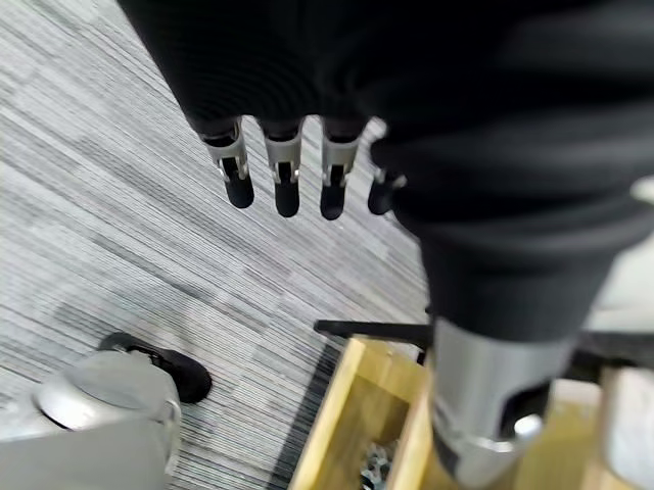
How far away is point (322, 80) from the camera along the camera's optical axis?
60 mm

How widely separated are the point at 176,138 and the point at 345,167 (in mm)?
540

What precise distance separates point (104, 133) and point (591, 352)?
691 mm

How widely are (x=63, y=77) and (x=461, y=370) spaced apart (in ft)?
2.292

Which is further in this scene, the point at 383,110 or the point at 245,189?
the point at 245,189

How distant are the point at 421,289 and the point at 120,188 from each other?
662mm

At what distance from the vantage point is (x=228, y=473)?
1.804 feet

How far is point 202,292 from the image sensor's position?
0.563 m

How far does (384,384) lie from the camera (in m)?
0.580

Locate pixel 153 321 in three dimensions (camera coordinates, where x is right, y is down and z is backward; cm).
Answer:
(-29.7, 9.3, -52.2)

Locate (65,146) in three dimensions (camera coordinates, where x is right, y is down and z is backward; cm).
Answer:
(-41.5, -18.2, -48.8)

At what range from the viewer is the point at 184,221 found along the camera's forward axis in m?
0.559

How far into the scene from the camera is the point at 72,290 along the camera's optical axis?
1.556 feet

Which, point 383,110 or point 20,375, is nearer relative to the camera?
point 383,110

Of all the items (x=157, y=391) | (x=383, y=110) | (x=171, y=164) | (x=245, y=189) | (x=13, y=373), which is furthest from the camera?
(x=171, y=164)

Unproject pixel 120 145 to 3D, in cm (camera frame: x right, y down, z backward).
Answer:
(-35.3, -19.6, -52.2)

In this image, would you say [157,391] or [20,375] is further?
[20,375]

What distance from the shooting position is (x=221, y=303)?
0.575 metres

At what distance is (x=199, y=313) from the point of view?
556 mm

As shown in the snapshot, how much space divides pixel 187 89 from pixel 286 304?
57.5 cm

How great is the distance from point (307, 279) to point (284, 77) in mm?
600

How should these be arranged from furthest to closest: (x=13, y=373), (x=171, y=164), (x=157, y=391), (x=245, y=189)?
(x=171, y=164), (x=13, y=373), (x=157, y=391), (x=245, y=189)

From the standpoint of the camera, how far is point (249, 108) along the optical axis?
8.2 centimetres
